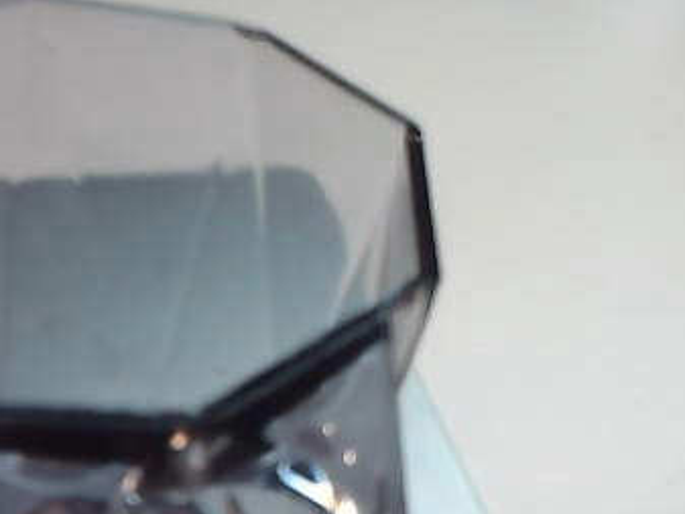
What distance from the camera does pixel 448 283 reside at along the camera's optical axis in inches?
11.34

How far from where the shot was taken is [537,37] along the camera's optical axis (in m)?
0.441

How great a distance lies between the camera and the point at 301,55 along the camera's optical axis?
1.248ft

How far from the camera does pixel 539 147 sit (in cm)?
36.2

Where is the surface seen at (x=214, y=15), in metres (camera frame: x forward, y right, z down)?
(0.411, -0.053, -0.103)

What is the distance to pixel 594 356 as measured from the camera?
0.884 ft

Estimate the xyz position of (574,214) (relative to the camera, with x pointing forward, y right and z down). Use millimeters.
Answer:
(328, 84, -16)

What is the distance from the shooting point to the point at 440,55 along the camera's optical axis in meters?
0.411

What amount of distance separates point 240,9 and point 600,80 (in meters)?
0.163

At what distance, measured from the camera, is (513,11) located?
46.1 cm

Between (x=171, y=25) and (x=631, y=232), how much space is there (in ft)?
0.655

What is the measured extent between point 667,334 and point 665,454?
0.052 meters

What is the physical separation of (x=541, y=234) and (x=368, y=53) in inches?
5.18

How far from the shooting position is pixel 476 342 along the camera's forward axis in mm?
269

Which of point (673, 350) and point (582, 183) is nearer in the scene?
point (673, 350)

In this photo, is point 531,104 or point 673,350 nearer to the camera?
point 673,350

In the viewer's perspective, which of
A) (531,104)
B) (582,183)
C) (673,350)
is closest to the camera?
(673,350)

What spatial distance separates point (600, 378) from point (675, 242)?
8.5 cm

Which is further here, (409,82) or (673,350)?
(409,82)

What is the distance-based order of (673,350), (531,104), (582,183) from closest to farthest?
(673,350), (582,183), (531,104)

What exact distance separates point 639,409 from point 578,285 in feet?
0.180

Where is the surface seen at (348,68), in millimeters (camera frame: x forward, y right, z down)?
(391, 3, -78)

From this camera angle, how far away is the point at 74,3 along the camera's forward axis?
383 millimetres
